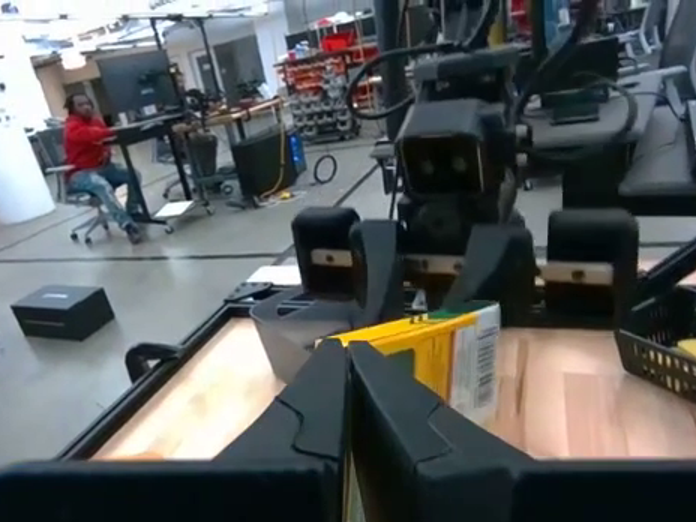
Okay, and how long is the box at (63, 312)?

Around 0.60 m.

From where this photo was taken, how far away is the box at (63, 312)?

Around 2.68 m.

